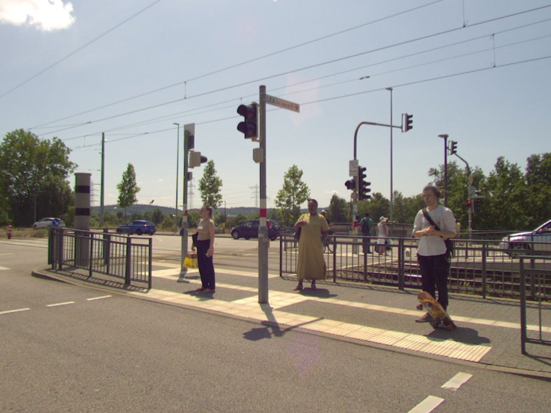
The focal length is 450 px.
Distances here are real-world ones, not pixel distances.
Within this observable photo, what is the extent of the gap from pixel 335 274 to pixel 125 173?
166 ft

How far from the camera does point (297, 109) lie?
8178 mm

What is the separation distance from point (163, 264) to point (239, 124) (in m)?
6.45

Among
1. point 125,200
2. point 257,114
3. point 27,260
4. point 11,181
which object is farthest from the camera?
point 11,181

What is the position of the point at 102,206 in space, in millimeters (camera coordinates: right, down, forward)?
(-22473, -3, 56975)

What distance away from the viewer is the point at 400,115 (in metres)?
22.2

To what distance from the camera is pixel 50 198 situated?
62.9 metres

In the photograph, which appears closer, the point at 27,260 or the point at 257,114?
the point at 257,114

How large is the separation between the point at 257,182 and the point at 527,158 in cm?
5922

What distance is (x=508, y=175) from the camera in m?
59.0

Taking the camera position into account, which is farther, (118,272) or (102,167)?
(102,167)

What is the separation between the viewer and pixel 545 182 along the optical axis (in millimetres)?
54737

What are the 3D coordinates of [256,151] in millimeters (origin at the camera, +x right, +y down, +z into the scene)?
(-315, -868, 7294)

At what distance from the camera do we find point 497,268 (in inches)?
298

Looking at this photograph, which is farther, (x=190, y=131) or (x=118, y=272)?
(x=190, y=131)

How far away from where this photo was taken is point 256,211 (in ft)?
23.9

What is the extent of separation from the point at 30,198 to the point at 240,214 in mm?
64180

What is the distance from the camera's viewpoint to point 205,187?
49.3 meters

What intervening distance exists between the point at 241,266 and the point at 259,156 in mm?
5556

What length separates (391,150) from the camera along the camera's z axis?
3751 centimetres

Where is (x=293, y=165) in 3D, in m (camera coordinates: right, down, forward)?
(1.76, -3.88, 44.47)

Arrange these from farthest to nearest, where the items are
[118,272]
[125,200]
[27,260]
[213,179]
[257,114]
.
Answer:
[125,200]
[213,179]
[27,260]
[118,272]
[257,114]

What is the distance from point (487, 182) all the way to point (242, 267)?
180 ft
